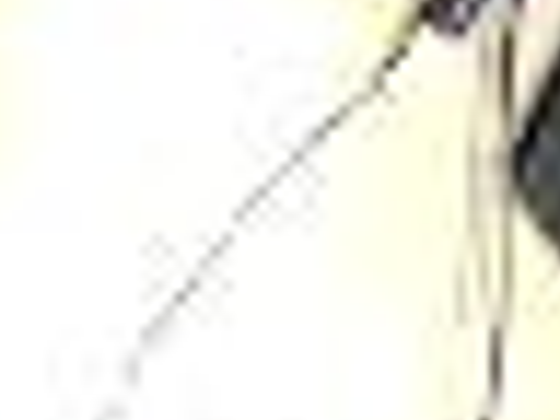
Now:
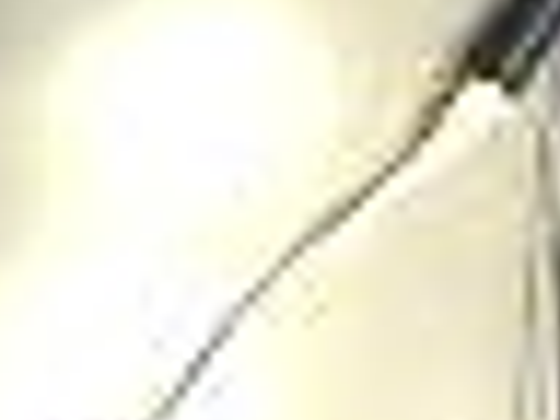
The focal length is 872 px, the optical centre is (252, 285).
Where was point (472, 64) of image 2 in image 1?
[424, 16]
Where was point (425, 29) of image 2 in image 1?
out of view
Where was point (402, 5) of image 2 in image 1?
out of view
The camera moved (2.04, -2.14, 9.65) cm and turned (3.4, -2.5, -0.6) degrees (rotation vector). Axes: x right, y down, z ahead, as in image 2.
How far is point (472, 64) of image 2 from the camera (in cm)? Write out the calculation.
In image 1: (424, 16)
Lens distortion: too large to triangulate
Depth by eye: about 30.3 cm
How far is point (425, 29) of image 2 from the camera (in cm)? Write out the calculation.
In image 1: out of view, so can't triangulate
Depth by eye: about 29.0 cm
